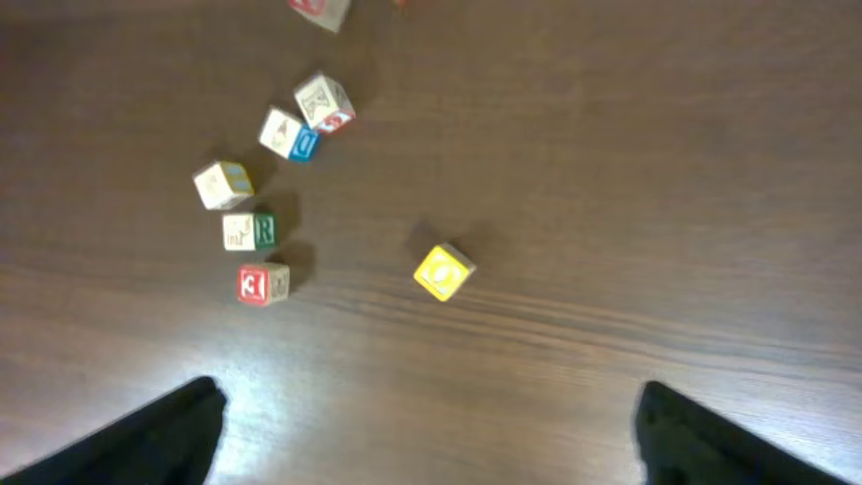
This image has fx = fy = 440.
To hide the red-edged block at 261,278, which half of the photo should you cover, the left or right?
left
After rotating the image 180 degrees, would the blue-lettered block at 288,136 be shown higher than the red-edged block at 261,278?
no
Which side should I shove the red-edged block at 261,278 from, left or right, so it slides out of the frame across the more distant side edge?
left
To push the blue-lettered block at 288,136 off the nearer of the photo's left and right edges, which side of it do I poke, right or left?
right
